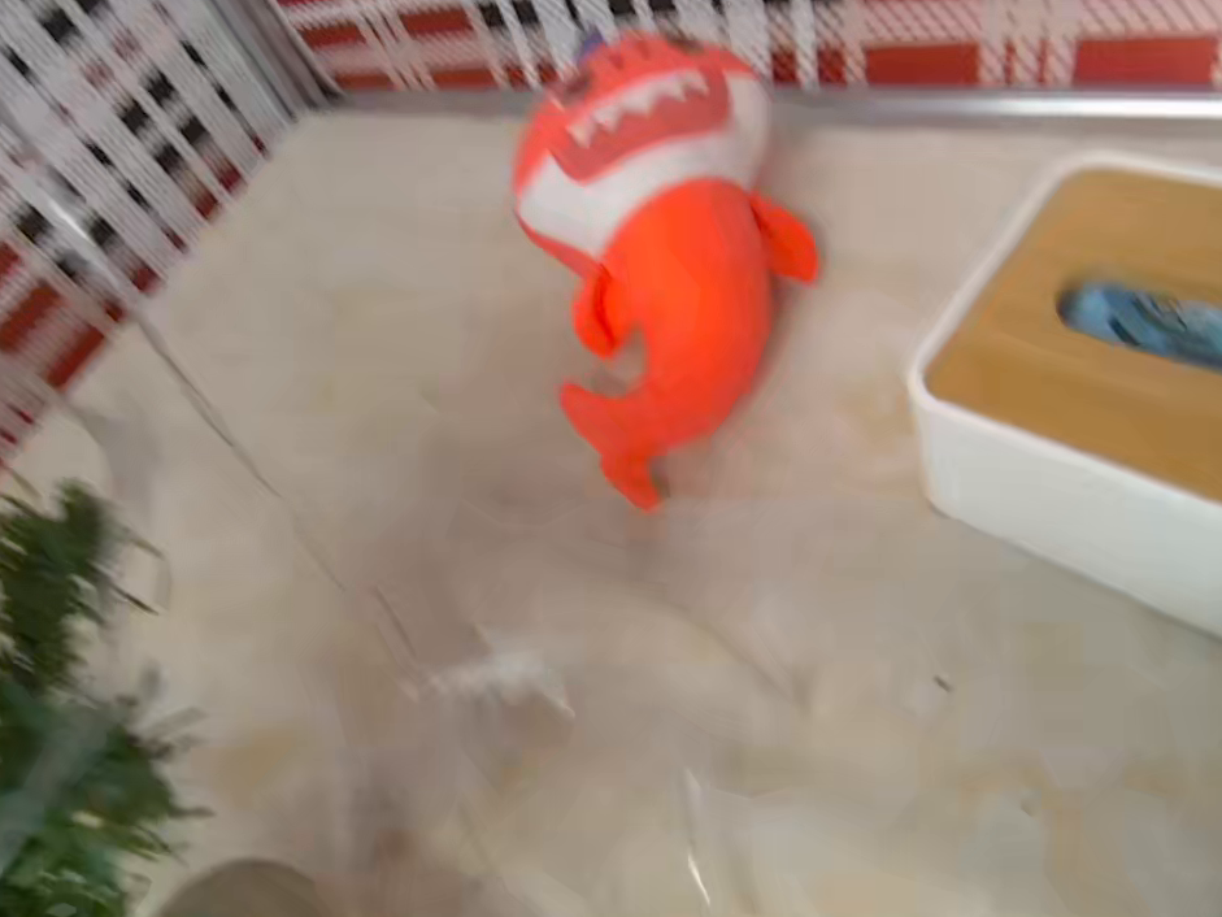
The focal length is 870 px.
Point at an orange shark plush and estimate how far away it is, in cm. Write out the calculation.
Pixel: (639, 161)
Endpoints: (621, 38), (712, 430)
Size in pixels = √((712 - 621)² + (430 - 38)²) = 402 px
Physical size ≈ 17.9 cm
Depth = focal length × physical size / size in pixels = 870 × 17.9 / 402 = 38.7 cm
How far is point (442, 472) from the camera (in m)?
0.450
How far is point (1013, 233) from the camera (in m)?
0.323
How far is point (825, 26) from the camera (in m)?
0.519
